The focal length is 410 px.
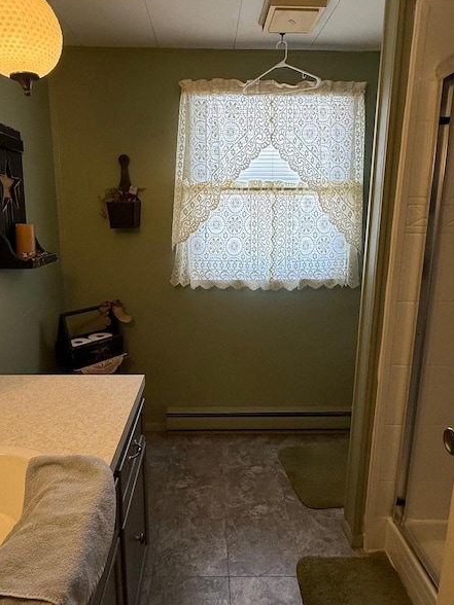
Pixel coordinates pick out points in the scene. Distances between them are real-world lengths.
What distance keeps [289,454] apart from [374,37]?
7.72 ft

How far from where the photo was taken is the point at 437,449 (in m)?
1.72

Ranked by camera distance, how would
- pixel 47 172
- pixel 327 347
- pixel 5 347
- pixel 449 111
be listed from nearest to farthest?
pixel 449 111, pixel 5 347, pixel 47 172, pixel 327 347

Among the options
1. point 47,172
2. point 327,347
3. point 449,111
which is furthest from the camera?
point 327,347

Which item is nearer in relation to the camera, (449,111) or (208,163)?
(449,111)

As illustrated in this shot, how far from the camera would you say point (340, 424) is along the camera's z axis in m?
2.74

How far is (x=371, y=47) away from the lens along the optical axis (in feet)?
7.41

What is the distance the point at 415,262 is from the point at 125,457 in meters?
1.21

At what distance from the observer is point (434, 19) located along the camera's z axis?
1.36 metres

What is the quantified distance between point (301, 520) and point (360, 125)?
2.11 m

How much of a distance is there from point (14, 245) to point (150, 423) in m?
1.48

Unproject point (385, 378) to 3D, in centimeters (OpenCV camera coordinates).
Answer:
(62, 30, 164)

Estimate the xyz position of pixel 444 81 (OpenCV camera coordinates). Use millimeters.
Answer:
(729, -745, 1389)

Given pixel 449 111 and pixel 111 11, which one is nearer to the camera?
pixel 449 111

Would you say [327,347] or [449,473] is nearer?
[449,473]

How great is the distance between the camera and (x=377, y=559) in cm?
178

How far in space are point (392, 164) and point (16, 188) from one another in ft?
5.09

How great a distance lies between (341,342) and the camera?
2.66 meters

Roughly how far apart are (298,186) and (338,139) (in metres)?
0.33

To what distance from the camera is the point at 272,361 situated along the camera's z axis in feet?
8.71

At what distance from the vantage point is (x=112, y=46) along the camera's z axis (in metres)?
2.20

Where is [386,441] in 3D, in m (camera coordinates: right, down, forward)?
(0.65, 0.57, 1.71)

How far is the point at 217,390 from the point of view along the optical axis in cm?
268
